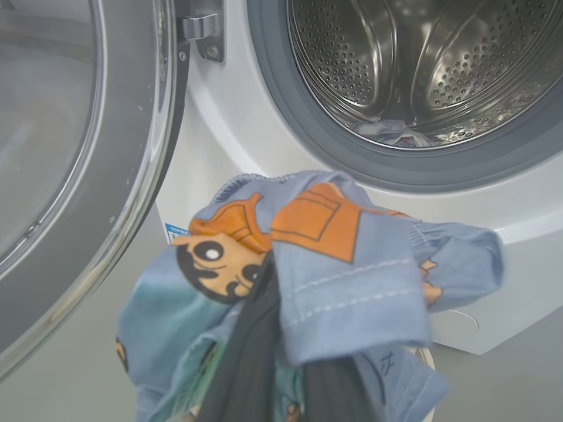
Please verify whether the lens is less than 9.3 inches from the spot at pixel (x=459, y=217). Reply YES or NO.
NO
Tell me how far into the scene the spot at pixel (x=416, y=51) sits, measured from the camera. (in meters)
approximately 0.482 meters
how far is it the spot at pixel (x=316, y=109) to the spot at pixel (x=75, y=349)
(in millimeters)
approximately 466 millimeters
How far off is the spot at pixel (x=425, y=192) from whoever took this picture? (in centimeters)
approximately 30.9 centimeters
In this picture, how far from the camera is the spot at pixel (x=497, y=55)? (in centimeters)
approximately 45.9 centimeters
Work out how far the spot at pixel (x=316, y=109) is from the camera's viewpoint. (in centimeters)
approximately 30.6 centimeters
